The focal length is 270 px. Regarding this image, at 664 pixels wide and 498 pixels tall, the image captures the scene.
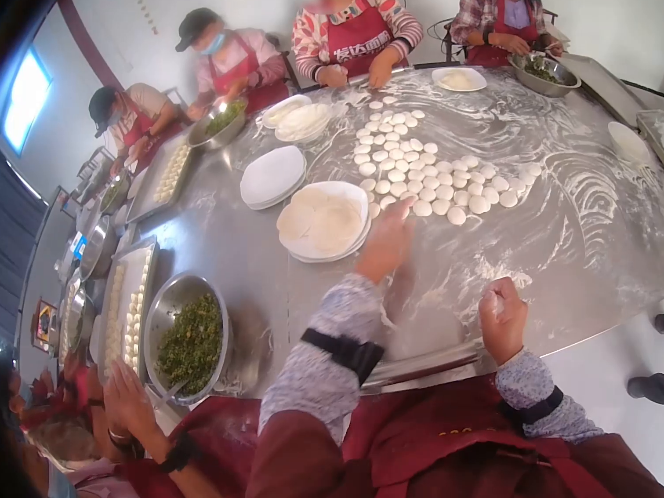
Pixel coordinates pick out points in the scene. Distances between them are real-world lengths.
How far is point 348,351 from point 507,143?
596 millimetres

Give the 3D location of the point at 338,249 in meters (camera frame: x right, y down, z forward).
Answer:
(0.012, 0.001, 0.485)

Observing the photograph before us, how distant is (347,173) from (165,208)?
0.667 m

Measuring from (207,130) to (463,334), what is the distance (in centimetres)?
108.8

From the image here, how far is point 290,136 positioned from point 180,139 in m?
0.691

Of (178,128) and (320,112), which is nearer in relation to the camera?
(320,112)

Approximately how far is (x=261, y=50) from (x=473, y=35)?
82.9 cm

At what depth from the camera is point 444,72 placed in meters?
0.697

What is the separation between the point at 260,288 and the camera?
557 mm

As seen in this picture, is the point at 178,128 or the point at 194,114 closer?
the point at 194,114

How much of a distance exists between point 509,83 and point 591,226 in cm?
56.1

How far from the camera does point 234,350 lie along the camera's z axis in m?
0.513

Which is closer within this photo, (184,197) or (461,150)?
(461,150)

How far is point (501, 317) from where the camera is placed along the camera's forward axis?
279mm

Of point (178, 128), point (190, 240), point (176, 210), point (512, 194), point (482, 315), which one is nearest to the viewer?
point (482, 315)

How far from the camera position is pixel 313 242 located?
1.648ft

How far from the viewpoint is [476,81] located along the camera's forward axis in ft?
2.062

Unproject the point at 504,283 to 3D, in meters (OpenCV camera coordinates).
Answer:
(0.218, 0.044, 0.290)

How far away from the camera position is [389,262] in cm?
35.0

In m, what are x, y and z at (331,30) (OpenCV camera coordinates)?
(-0.044, -0.804, 0.754)

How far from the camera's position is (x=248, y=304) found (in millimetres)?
553

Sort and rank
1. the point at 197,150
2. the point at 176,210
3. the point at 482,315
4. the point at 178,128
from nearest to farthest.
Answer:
the point at 482,315 → the point at 176,210 → the point at 197,150 → the point at 178,128

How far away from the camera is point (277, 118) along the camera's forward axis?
0.782 meters
